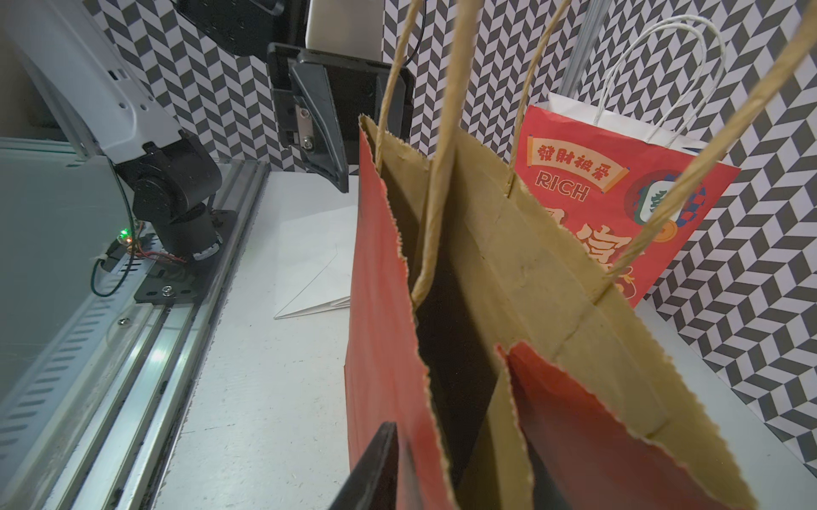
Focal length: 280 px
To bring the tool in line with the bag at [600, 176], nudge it right.
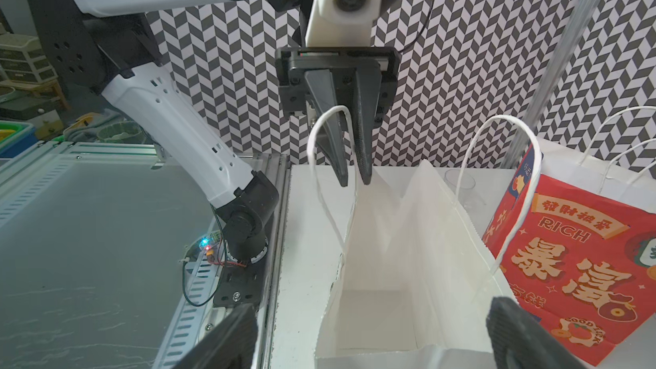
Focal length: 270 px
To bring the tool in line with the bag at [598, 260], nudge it right.
